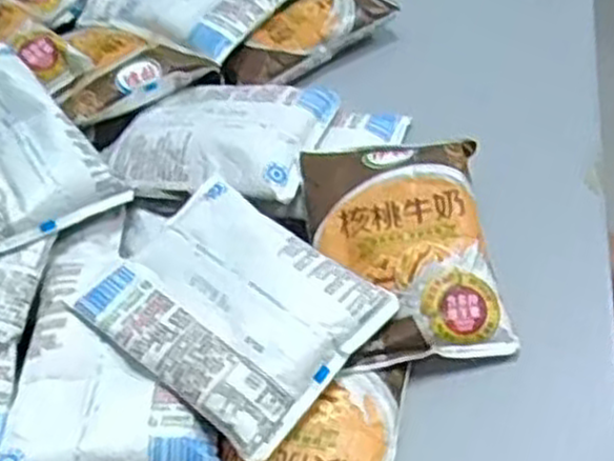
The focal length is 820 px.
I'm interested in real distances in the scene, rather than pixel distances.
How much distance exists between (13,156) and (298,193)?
0.494ft

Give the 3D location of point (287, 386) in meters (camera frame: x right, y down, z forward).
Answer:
(-0.007, 0.068, 0.370)

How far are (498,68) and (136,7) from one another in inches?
16.36

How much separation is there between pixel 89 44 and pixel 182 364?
0.807 feet

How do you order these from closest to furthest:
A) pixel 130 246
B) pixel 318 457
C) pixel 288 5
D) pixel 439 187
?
pixel 318 457 < pixel 439 187 < pixel 130 246 < pixel 288 5

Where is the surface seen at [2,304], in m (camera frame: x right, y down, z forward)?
(-0.144, 0.034, 0.419)

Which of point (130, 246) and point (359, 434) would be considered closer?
point (359, 434)

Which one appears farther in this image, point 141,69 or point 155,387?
point 141,69

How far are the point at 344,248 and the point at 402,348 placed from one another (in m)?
0.063

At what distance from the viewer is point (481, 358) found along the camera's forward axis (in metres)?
0.387

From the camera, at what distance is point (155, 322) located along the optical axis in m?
0.401

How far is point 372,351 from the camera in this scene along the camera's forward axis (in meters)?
0.391

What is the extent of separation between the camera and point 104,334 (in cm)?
40.7

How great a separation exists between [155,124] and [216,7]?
116mm

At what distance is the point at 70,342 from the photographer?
41.2 centimetres

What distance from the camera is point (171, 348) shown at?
0.389 metres

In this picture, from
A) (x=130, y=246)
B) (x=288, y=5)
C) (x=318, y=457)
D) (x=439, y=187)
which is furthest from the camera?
(x=288, y=5)

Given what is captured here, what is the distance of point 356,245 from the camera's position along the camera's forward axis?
1.375 ft

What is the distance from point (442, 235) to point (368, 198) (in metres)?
0.045

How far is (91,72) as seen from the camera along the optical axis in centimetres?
50.4

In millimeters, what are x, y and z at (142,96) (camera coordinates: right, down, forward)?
(-97, -81, 500)

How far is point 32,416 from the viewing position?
389mm
